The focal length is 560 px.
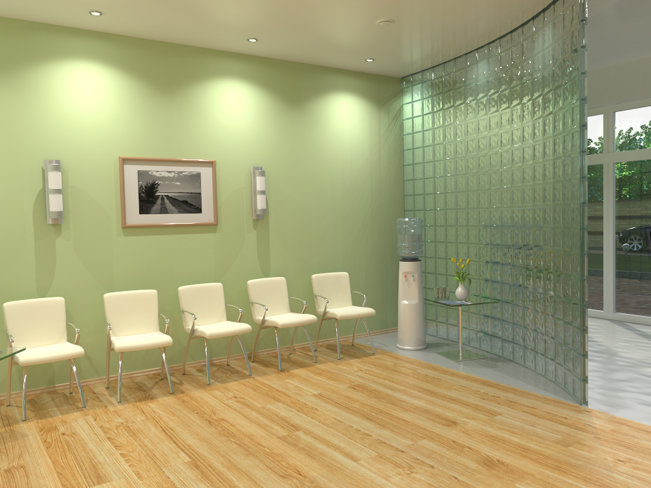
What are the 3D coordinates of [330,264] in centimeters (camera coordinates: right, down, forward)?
(7, 24, 689)

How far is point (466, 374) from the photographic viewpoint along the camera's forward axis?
5.41 metres

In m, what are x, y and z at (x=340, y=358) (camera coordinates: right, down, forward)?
(0.16, 1.24, 6.10)

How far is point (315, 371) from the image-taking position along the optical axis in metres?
5.65

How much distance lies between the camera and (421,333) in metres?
6.46

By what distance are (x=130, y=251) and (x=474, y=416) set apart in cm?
353

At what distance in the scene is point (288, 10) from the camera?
492 centimetres

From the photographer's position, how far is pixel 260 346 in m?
6.38

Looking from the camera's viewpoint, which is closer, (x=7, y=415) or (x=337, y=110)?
(x=7, y=415)

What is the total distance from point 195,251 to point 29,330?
67.7 inches

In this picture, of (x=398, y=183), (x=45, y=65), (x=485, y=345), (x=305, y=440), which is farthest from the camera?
(x=398, y=183)

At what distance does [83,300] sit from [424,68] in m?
4.75

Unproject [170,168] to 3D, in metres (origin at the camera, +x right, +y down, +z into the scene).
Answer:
(-1.58, -0.78, 5.76)

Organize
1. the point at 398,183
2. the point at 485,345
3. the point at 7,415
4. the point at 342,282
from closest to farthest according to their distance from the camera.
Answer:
1. the point at 7,415
2. the point at 485,345
3. the point at 342,282
4. the point at 398,183

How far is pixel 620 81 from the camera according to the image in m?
7.57

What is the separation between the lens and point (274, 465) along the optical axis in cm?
352

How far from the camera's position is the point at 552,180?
4.98 metres

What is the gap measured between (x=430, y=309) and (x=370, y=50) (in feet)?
10.6

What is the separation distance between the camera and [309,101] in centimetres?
666

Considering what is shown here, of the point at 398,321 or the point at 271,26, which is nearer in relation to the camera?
the point at 271,26

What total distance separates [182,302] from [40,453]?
208 centimetres

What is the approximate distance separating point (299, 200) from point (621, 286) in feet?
15.4
